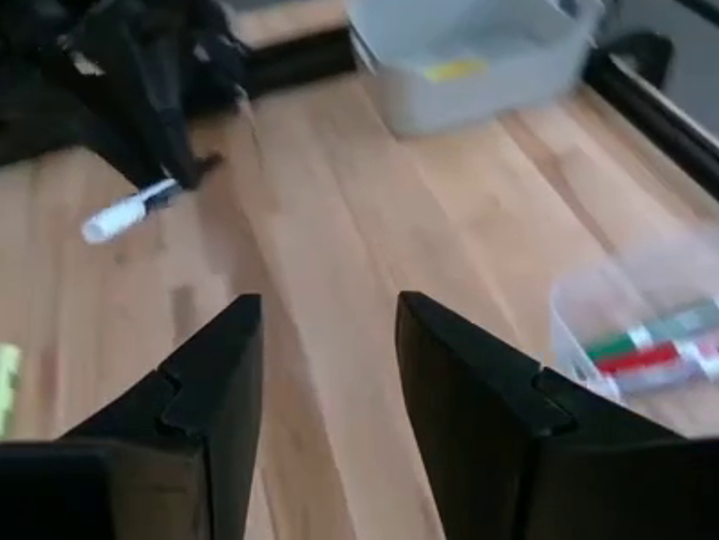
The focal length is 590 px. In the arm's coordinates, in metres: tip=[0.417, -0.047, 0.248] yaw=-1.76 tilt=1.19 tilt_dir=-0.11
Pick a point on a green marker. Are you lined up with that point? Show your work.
Green marker: at (705, 315)
Spot straight below the gripper: below the picture
Offset right in the picture ~ 0.200 m
Offset up in the picture ~ 0.149 m
Picture right, in the arm's axes = (cos(yaw), sin(yaw)) = (cos(-1.76), sin(-1.76)) = (-0.188, -0.982)
Picture up, in the arm's axes = (-sin(yaw), cos(yaw)) = (0.982, -0.188)
Move = offset right * picture right + offset up * picture up = 0.200 * (-0.188, -0.982) + 0.149 * (0.982, -0.188) = (0.109, -0.224) m
Goal = tip + move = (0.417, -0.047) + (0.109, -0.224) = (0.526, -0.271) m
Length of the move = sqrt(0.109**2 + (-0.224)**2) = 0.249 m
Lined up (within 0.02 m)? 0.249 >= 0.02, so no
